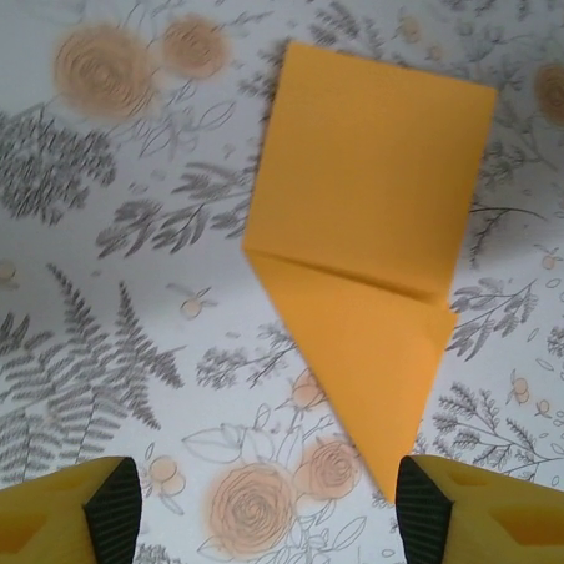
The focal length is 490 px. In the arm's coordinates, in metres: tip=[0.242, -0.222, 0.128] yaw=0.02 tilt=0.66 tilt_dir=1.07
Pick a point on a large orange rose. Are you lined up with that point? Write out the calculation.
Large orange rose: pixel (105, 68)
Spot straight below the gripper: (169, 412)
Error right in the picture ≈ -0.028 m
Error up in the picture ≈ 0.144 m
Picture right, in the arm's axes = (cos(yaw), sin(yaw)) = (cos(0.02), sin(0.02)) = (1.000, 0.020)
Picture up, in the arm's axes = (-sin(yaw), cos(yaw)) = (-0.020, 1.000)
Move = error right × picture right + error up × picture up = -0.028 × (1.000, 0.020) + 0.144 × (-0.020, 1.000) = (-0.031, 0.143) m
New position = tip + move = (0.242, -0.222) + (-0.031, 0.143) = (0.211, -0.079) m
Length of the move = √((-0.031)² + 0.143²) = 0.146 m
Lined up (within 0.02 m)? 0.146 ≥ 0.02, so no
